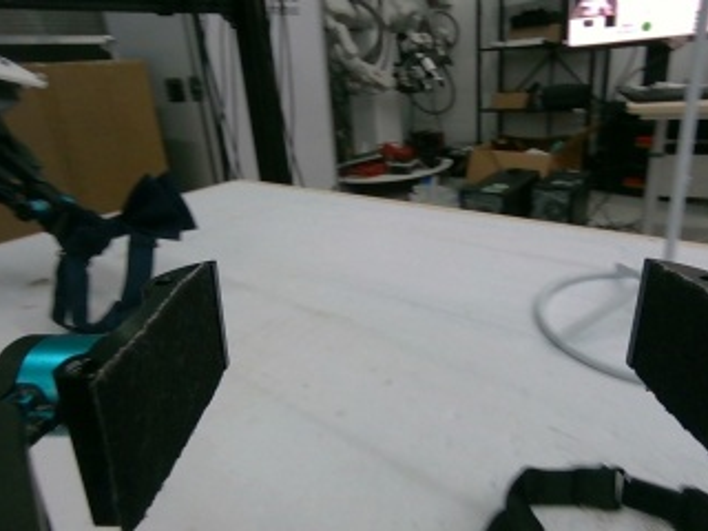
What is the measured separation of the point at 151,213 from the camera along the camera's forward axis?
355 millimetres

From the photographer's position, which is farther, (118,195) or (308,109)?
(308,109)

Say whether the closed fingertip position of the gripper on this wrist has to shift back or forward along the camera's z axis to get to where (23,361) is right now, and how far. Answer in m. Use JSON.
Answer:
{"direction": "back", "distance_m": 0.039}

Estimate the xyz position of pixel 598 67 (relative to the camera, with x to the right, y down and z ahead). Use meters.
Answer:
(1.452, -1.177, 2.770)

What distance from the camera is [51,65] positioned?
1696 millimetres

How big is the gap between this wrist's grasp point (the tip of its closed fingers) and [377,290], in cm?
24.9

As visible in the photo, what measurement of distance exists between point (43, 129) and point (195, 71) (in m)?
0.676

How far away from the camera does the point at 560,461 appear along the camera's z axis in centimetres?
19.5

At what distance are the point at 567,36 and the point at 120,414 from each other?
5.904 ft

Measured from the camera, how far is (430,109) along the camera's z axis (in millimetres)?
3531

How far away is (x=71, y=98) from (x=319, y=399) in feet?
6.280

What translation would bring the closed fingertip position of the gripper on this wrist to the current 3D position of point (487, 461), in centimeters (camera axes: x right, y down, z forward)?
(4.2, 7.6, 8.8)

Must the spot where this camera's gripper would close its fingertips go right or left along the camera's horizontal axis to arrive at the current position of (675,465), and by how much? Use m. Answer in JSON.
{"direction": "right", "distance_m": 0.115}

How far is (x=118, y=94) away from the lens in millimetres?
1845

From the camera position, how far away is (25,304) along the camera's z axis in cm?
40.2

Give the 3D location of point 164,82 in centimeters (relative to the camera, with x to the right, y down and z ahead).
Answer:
(-87.5, -84.8, 226.4)

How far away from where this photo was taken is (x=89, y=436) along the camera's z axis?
0.198ft

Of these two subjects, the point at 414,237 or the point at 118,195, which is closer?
the point at 414,237

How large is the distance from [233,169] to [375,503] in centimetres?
135.1

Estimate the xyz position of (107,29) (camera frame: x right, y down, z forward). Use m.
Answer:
(-1.166, -1.117, 2.318)

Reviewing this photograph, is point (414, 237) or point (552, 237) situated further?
point (414, 237)

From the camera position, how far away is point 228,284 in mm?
399

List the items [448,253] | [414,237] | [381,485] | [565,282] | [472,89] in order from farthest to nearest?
[472,89] → [414,237] → [448,253] → [565,282] → [381,485]

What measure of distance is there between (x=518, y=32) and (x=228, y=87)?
7.131ft

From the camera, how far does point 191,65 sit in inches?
83.33

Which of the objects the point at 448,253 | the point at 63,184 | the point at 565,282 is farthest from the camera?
the point at 63,184

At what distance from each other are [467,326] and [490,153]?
8.180 feet
